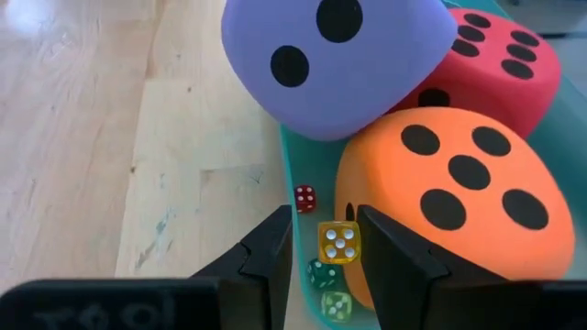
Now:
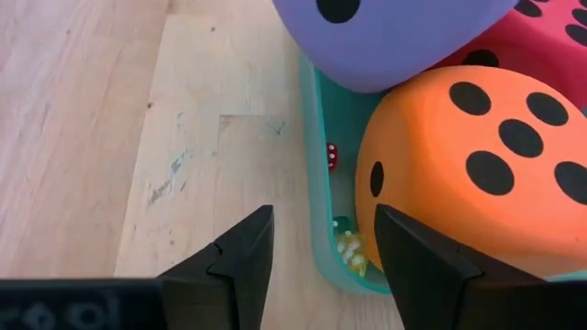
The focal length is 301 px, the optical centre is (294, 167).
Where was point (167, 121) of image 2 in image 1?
[150, 183]
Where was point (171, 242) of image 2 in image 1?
hidden
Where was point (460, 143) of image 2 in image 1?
[414, 183]
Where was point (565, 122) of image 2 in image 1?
[508, 152]
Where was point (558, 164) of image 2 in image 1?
[505, 193]
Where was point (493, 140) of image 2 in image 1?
[444, 177]
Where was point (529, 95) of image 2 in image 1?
[474, 130]
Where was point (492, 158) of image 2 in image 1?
[444, 195]
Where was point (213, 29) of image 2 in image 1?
[189, 89]
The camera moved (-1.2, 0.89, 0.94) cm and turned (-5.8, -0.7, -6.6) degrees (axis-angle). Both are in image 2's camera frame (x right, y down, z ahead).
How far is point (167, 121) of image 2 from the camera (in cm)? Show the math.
Match in image 1: (150, 183)
Lens distortion: small
Without the rotation = (150, 183) rotated by (5.8, 0.7, 6.6) degrees = (155, 136)
Shift in y = 136 - 121 = 15 px
Pixels from centre = 136 - 167 = -31 px
Depth = (focal length * move down - pixels from centre * move ahead) / shift = (301 * 0.89 - (-31) * 0.94) / 15 = (267.89 - (-29.14)) / 15 = 297.03 / 15 = 19.8 cm
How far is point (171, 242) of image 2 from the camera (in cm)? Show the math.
Match in image 1: hidden, so can't triangulate
Estimated depth ≈ 15.9 cm
